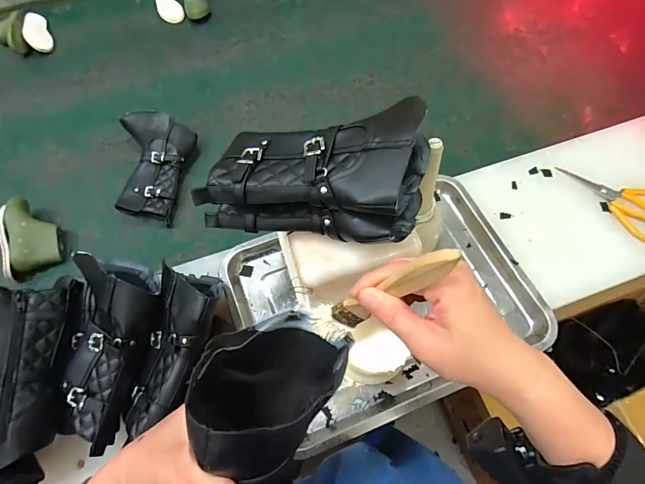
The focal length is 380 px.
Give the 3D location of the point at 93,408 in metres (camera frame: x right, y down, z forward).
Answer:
(-0.257, 0.186, 0.426)

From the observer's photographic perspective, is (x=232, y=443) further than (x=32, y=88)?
No

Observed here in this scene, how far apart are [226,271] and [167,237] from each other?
0.17 m

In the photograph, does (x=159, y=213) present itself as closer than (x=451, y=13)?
Yes

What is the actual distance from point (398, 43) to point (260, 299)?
644 millimetres

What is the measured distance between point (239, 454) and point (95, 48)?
0.99 meters

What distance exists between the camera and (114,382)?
0.43 m

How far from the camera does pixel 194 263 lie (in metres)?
0.57

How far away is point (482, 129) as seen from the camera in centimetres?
72.8

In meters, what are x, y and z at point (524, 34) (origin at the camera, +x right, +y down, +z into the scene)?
(0.448, -0.462, 0.847)

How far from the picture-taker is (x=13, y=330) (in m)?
0.42

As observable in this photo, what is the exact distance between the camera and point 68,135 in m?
0.75

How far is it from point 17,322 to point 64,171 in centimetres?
38.6

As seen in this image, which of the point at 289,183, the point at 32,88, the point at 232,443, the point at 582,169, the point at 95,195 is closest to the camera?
the point at 232,443

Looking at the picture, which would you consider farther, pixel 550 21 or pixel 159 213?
pixel 550 21

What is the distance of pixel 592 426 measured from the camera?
0.23 m

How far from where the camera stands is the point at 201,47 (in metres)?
0.84

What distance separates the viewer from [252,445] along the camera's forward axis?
231 millimetres

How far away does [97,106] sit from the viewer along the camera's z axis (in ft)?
2.54

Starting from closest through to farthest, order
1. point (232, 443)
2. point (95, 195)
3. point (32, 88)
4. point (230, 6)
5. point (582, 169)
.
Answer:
point (232, 443) → point (582, 169) → point (95, 195) → point (32, 88) → point (230, 6)

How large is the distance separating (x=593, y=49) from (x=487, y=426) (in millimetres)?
905

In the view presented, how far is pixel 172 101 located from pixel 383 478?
74.8 centimetres

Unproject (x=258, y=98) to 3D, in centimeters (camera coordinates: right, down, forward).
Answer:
(-13.3, -29.7, 79.1)
